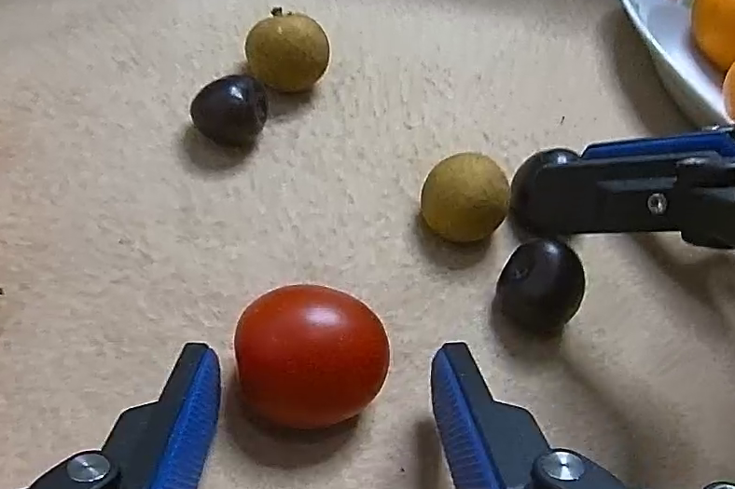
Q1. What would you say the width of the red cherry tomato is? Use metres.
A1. 0.031 metres

